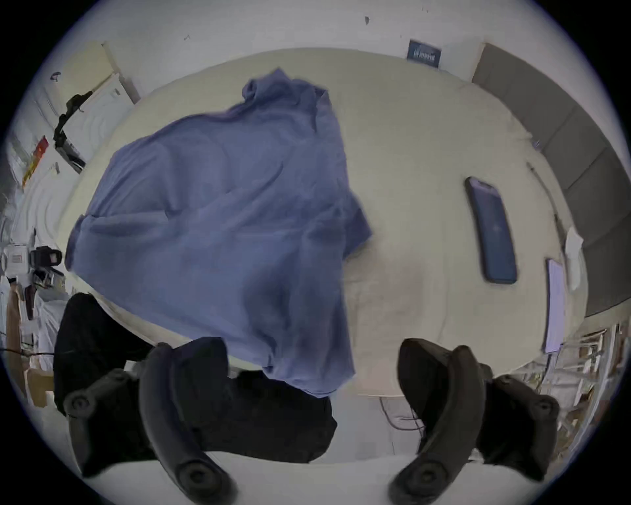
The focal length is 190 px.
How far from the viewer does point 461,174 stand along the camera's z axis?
0.200 m

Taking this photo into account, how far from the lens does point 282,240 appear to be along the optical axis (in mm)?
206

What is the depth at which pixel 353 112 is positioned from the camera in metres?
0.243

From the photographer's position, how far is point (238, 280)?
0.602ft

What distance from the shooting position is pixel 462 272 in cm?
16.1

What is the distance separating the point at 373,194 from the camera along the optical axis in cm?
19.0

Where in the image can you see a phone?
[491,228]

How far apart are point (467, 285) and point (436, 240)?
0.062 m

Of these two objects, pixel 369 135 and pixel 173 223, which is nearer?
pixel 173 223

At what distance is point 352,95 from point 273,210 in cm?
27.9

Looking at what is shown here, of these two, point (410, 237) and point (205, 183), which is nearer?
point (410, 237)

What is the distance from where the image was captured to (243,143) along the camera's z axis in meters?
0.223

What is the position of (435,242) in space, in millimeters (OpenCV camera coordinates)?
(127, -12, 172)

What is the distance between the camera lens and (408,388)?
0.082 metres

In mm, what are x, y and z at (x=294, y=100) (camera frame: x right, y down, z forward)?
(-35, -254, 242)

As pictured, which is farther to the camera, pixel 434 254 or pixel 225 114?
pixel 225 114

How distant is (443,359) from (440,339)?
10.3cm

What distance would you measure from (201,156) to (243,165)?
0.370 feet
